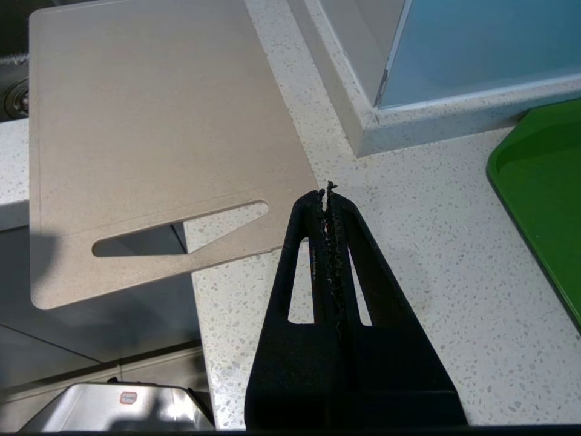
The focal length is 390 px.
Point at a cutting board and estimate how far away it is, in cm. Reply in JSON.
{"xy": [165, 144], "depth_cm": 37.2}
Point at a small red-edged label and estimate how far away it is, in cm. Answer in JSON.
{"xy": [128, 395], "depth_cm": 87.2}
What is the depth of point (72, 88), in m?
0.409
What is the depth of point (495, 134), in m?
0.392
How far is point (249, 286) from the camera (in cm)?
31.5
